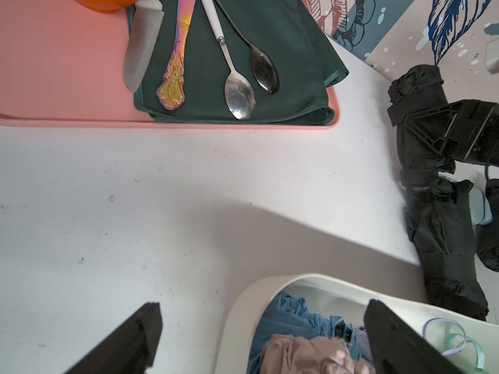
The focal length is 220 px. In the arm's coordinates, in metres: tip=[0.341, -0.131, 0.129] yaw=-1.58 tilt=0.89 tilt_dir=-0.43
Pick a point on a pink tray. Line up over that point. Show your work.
Pink tray: pixel (41, 51)
Going straight down, the gripper lands at: (207, 288)
Offset right in the picture ≈ -0.154 m
Offset up in the picture ≈ 0.182 m
Picture right, in the arm's axes = (cos(yaw), sin(yaw)) = (cos(-1.58), sin(-1.58)) = (-0.009, -1.000)
Picture up, in the arm's axes = (-sin(yaw), cos(yaw)) = (1.000, -0.009)
Move = offset right * picture right + offset up * picture up = -0.154 * (-0.009, -1.000) + 0.182 * (1.000, -0.009) = (0.183, 0.152) m
Goal = tip + move = (0.341, -0.131) + (0.183, 0.152) = (0.524, 0.021) m
Distance to move = sqrt(0.183^2 + 0.152^2) = 0.238 m
Lined up already (within 0.02 m)? 0.238 >= 0.02, so no
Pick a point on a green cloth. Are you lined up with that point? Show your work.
Green cloth: pixel (277, 24)
Going straight down, the gripper lands at: (207, 288)
Offset right in the picture ≈ 0.068 m
Offset up in the picture ≈ 0.314 m
Picture right, in the arm's axes = (cos(yaw), sin(yaw)) = (cos(-1.58), sin(-1.58)) = (-0.009, -1.000)
Picture up, in the arm's axes = (-sin(yaw), cos(yaw)) = (1.000, -0.009)
Move = offset right * picture right + offset up * picture up = 0.068 * (-0.009, -1.000) + 0.314 * (1.000, -0.009) = (0.313, -0.071) m
Goal = tip + move = (0.341, -0.131) + (0.313, -0.071) = (0.654, -0.202) m
Distance to move = sqrt(0.313^2 + (-0.071)^2) = 0.321 m
Lined up (within 0.02 m)? 0.321 >= 0.02, so no
